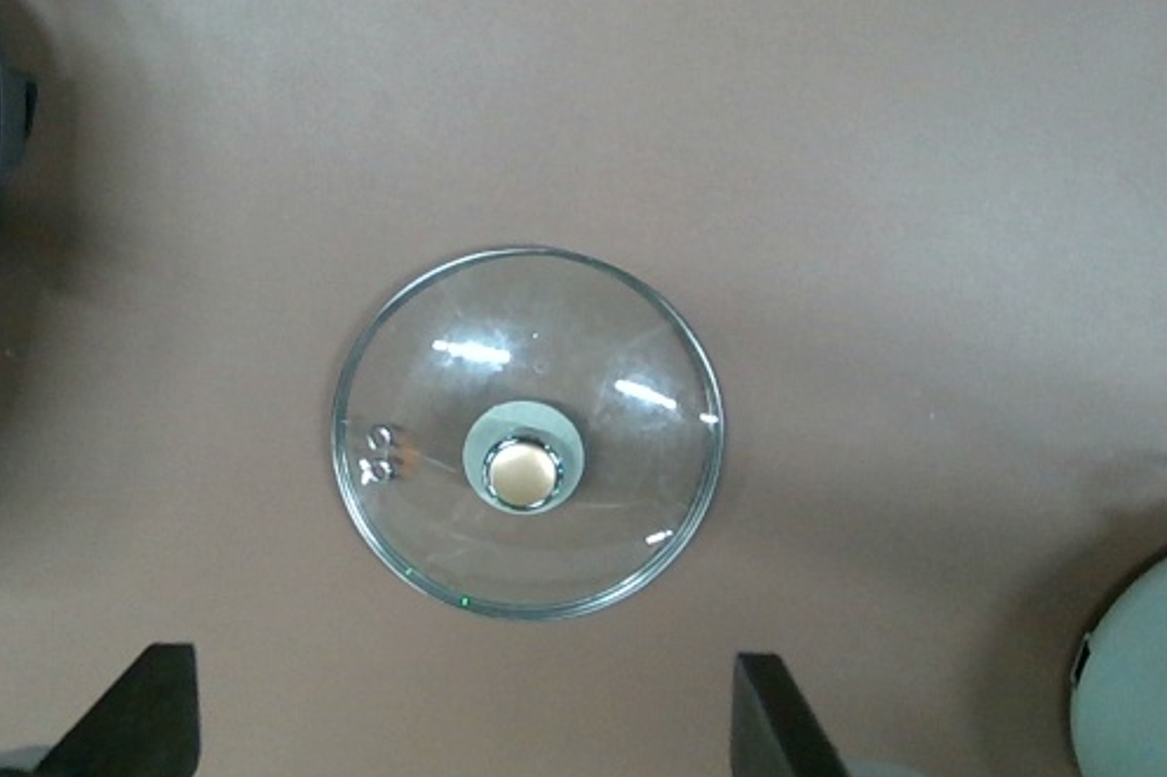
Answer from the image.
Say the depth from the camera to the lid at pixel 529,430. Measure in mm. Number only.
523
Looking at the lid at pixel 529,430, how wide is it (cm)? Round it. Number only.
24
